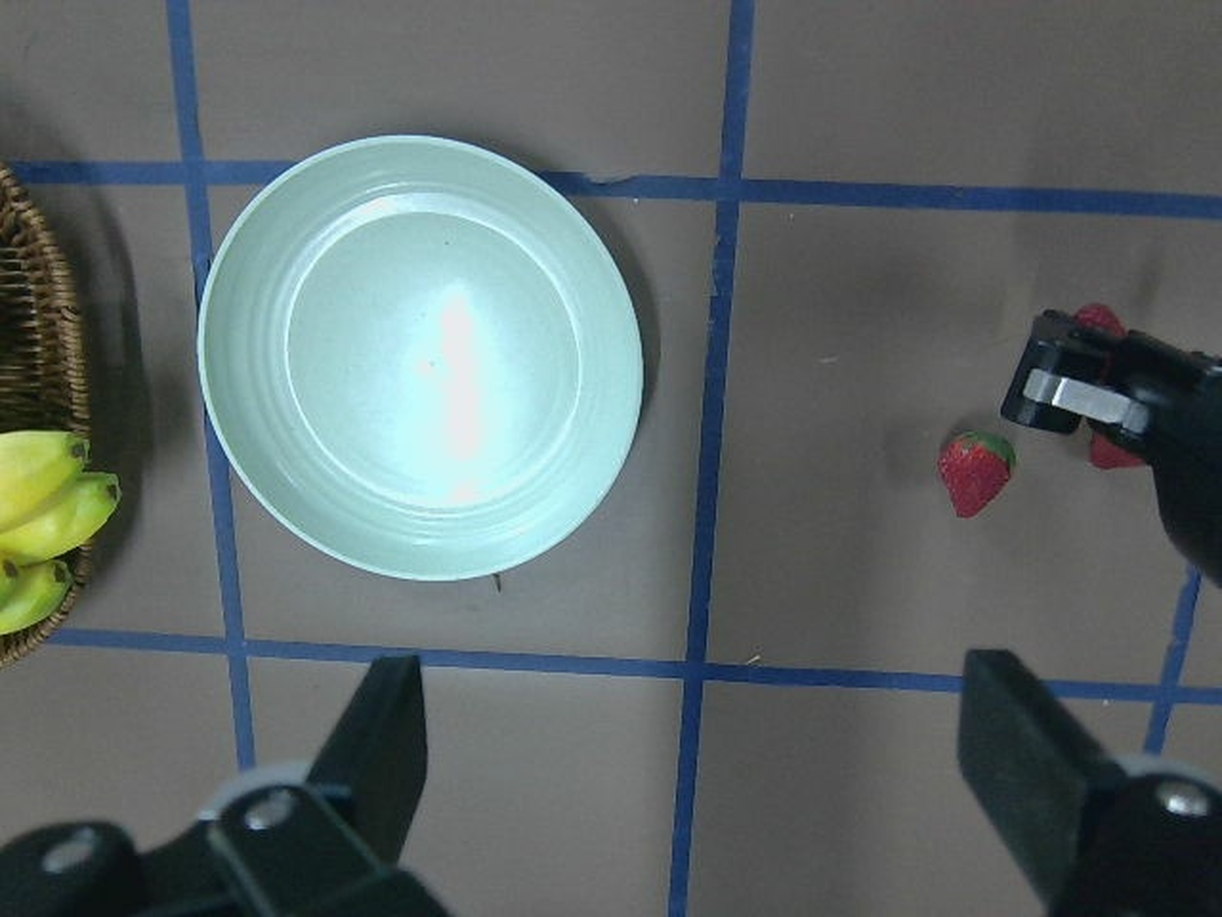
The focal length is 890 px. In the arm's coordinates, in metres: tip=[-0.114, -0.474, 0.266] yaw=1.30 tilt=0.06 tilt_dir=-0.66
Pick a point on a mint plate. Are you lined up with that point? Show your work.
Mint plate: pixel (249, 461)
Where the gripper would land: (676, 390)
Offset right in the picture ≈ -0.197 m
Offset up in the picture ≈ -0.028 m
Picture right, in the arm's axes = (cos(yaw), sin(yaw)) = (cos(1.30), sin(1.30)) = (0.267, 0.964)
Picture up, in the arm's axes = (-sin(yaw), cos(yaw)) = (-0.964, 0.267)
Move = offset right × picture right + offset up × picture up = -0.197 × (0.267, 0.964) + (-0.028) × (-0.964, 0.267) = (-0.026, -0.197) m
New position = tip + move = (-0.114, -0.474) + (-0.026, -0.197) = (-0.140, -0.671) m
Distance to move = √((-0.026)² + (-0.197)²) = 0.199 m
Lined up (within 0.02 m)? 0.199 ≥ 0.02, so no
